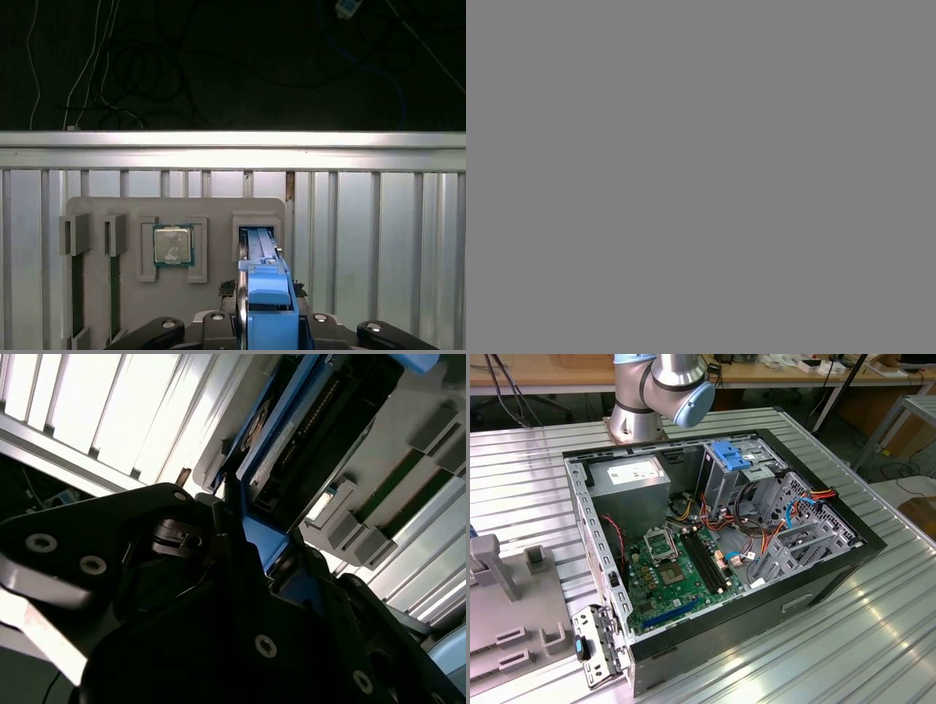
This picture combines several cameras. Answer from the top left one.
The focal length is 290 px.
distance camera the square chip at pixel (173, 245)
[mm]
The square chip at pixel (173, 245) sits about 255 mm away.
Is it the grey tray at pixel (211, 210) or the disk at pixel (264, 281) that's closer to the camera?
The disk, by the look of it.
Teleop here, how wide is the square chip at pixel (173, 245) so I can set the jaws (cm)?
My estimate is 3.5 cm.
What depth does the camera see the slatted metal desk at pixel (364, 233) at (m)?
The depth is 0.269 m.
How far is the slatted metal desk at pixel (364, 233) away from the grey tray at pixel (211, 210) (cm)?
The distance is about 14.5 cm.
